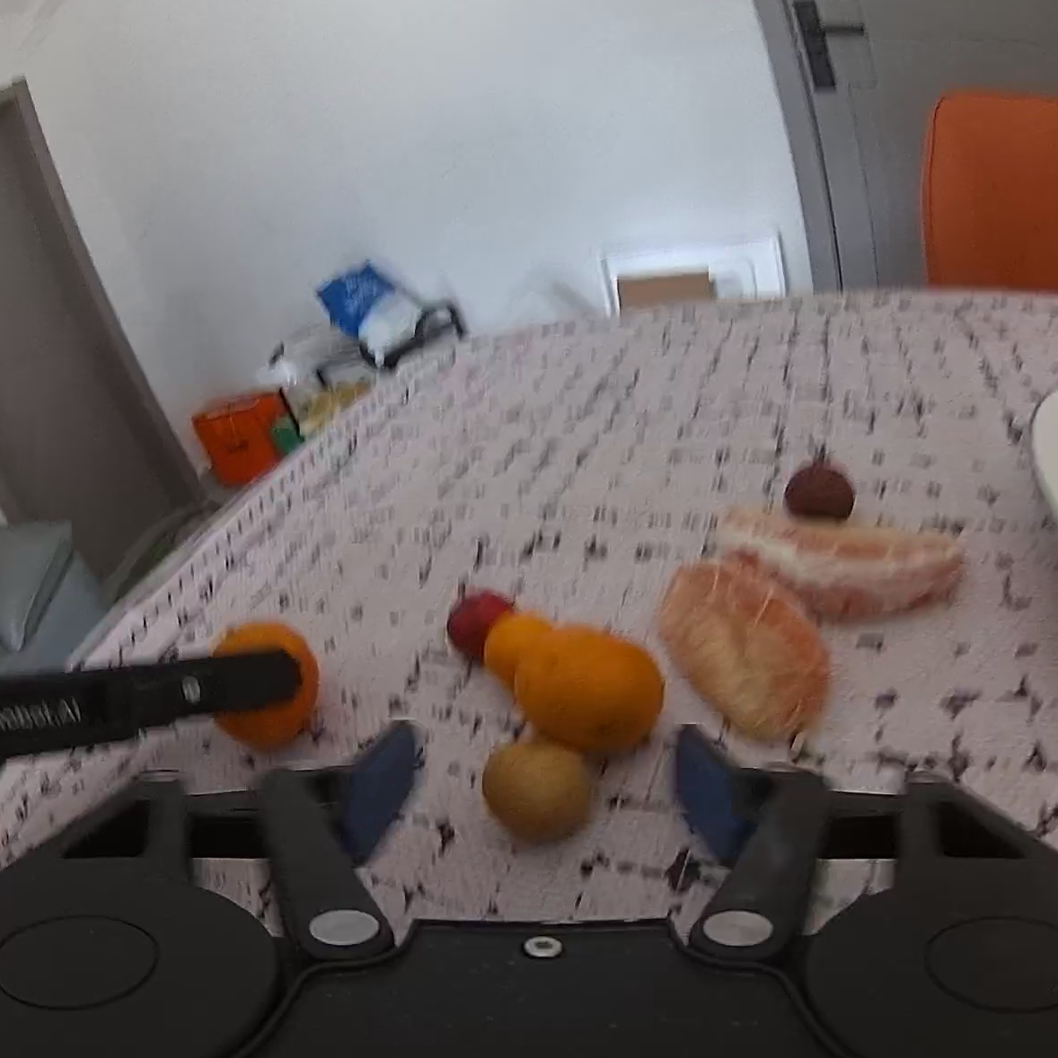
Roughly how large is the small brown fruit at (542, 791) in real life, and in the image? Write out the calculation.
True span ~ 2.8 cm
Endpoints: (482, 791), (594, 791)
Span in pixels = 594 - 482 = 112 px
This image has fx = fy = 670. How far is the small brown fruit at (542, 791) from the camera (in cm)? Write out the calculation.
Distance = focal length * true span / span in pixels = 670 * 2.8 / 112 = 16.7 cm
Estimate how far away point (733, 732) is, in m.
0.176
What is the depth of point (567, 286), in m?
1.722
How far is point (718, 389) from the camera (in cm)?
33.5
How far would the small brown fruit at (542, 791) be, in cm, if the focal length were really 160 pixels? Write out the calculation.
Distance = focal length * true span / span in pixels = 160 * 2.8 / 112 = 4.0 cm
